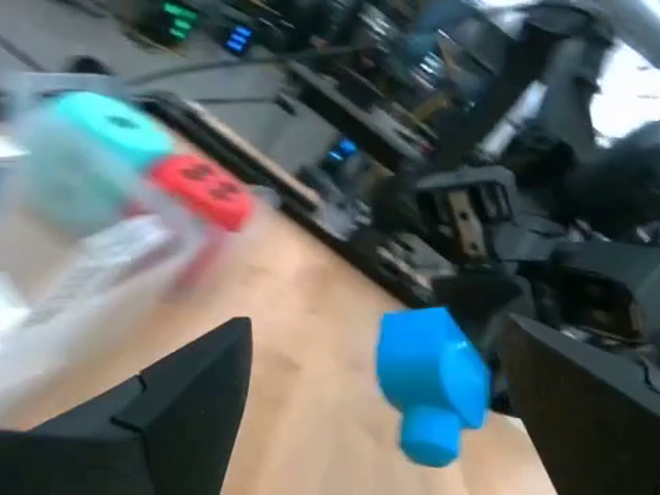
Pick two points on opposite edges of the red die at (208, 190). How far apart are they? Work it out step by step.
Physical size ~ 7.8 cm
Opposite edges: (164, 159), (248, 218)
Size in pixels = sqrt((248 - 164)**2 + (218 - 159)**2) = 103 px
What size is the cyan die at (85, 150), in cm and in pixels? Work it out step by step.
Physical size ~ 10.7 cm
Opposite edges: (38, 210), (122, 103)
Size in pixels = sqrt((122 - 38)**2 + (210 - 103)**2) = 136 px
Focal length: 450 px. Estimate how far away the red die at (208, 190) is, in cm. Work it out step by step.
Distance = focal length * physical size / size in pixels = 450 * 7.8 / 103 = 34.1 cm
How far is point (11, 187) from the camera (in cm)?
26.8
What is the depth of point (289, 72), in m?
1.03
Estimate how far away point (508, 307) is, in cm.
24.0
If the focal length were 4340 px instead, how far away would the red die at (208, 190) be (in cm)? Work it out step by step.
Distance = focal length * physical size / size in pixels = 4340 * 7.8 / 103 = 328.7 cm
